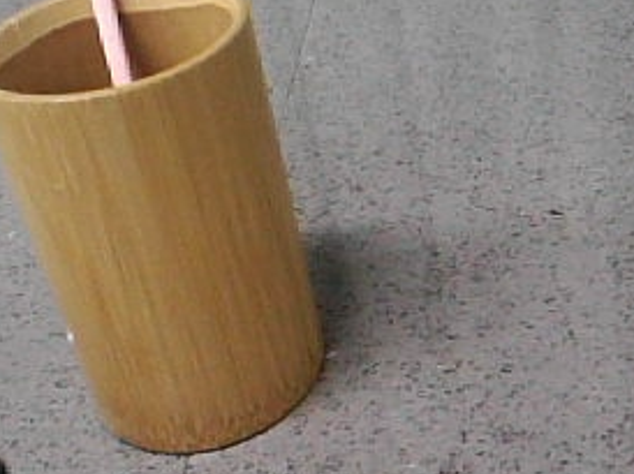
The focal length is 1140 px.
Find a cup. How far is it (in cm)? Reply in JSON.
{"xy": [149, 183], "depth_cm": 31.0}
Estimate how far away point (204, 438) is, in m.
0.361
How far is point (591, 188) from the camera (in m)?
0.453
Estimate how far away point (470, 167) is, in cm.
48.1
